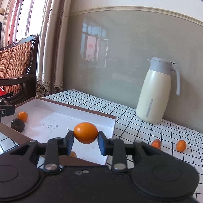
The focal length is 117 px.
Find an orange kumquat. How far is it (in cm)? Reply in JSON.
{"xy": [85, 132], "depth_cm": 13.5}
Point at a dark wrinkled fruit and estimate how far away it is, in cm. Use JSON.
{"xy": [18, 124], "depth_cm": 29.8}
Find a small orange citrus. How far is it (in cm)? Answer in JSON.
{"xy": [22, 116], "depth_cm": 34.5}
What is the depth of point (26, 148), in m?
0.077
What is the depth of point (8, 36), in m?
1.357
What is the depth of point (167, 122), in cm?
47.1
